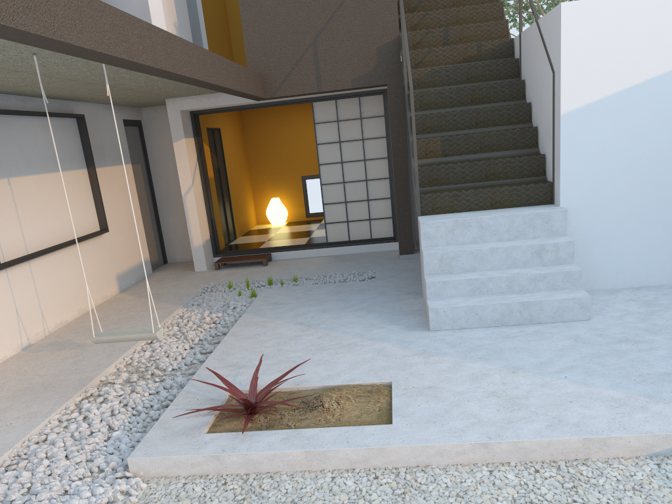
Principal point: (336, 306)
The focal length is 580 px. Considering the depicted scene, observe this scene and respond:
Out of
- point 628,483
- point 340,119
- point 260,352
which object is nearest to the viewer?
point 628,483

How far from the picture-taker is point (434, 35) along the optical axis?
6173mm

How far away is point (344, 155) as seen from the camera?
7.59m

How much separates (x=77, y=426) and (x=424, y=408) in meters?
2.12

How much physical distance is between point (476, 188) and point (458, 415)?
261cm

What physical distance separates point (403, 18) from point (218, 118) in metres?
4.22

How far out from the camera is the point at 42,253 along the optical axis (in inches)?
211

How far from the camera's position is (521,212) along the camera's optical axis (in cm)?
465

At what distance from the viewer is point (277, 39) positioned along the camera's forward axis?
6.54m

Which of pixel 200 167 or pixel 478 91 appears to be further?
pixel 200 167

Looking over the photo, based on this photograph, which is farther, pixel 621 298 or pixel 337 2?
pixel 337 2

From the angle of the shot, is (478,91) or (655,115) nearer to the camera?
(655,115)

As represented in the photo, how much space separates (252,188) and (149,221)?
9.27 feet

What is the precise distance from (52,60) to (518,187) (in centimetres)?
361

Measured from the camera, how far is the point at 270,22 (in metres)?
6.49

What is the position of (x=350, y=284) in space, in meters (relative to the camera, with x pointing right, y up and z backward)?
(0.15, 0.23, -5.96)

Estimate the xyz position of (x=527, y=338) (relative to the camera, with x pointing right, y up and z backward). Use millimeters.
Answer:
(1321, -217, -3988)

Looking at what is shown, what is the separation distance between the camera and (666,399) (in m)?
2.97

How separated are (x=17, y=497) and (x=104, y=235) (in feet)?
14.3

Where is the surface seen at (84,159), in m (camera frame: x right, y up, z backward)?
(-2.76, 1.61, -6.36)

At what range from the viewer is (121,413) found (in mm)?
3694

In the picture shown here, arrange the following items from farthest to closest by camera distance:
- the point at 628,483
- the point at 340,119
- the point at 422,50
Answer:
the point at 340,119, the point at 422,50, the point at 628,483

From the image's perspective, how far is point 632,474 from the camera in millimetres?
2575
